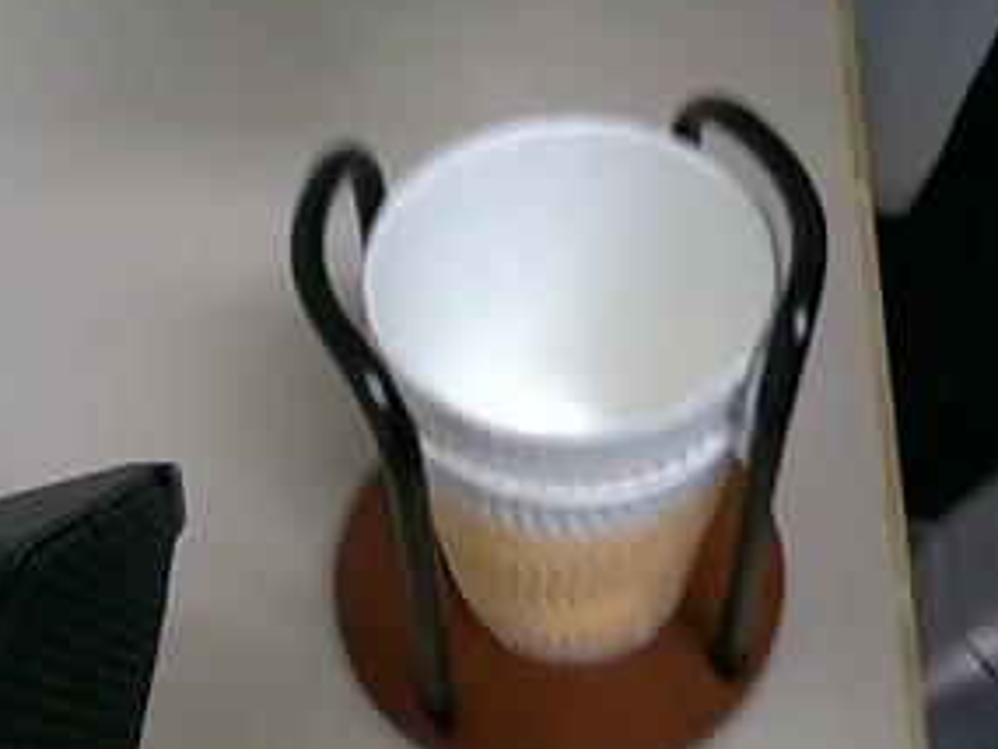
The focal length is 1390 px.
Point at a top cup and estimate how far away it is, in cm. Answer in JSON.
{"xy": [572, 271], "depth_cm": 24.8}
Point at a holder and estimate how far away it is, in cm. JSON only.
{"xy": [484, 708], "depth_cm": 30.5}
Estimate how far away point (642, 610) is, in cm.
29.0
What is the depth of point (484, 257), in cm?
24.7
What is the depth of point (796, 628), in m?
0.319
